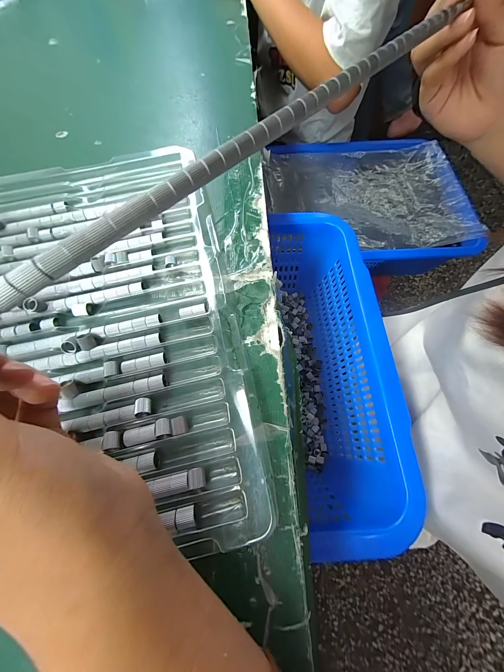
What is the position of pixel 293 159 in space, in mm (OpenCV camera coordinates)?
(98, -416, 572)

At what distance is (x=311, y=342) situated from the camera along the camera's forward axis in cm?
36.3

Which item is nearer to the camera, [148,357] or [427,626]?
[148,357]

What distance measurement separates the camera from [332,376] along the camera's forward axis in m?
0.312

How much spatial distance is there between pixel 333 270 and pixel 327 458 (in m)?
0.242

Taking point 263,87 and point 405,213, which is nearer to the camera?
point 405,213

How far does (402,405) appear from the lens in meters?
0.220

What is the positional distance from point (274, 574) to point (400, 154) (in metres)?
0.805

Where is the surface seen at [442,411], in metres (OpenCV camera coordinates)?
(0.215, 0.086, 0.274)

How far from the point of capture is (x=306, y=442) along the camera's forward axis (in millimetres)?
310

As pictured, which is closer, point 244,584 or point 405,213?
point 244,584

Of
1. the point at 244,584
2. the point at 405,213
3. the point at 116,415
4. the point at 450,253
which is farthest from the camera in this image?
the point at 405,213

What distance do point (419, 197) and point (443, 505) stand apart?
59.5cm

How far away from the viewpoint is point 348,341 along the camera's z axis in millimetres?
284

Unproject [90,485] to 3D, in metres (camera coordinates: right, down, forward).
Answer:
(-0.052, 0.048, 0.077)

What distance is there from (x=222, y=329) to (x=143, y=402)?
2.64 inches

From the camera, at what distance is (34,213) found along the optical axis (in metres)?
0.209

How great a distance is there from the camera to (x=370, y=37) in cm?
34.7

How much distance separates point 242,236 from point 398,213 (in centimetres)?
48.8

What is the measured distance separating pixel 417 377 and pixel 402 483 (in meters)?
0.166

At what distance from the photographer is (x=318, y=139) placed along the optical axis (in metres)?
0.615

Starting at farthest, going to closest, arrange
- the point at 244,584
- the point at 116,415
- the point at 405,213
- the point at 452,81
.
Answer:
the point at 405,213 > the point at 452,81 > the point at 116,415 > the point at 244,584

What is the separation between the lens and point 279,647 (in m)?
0.106
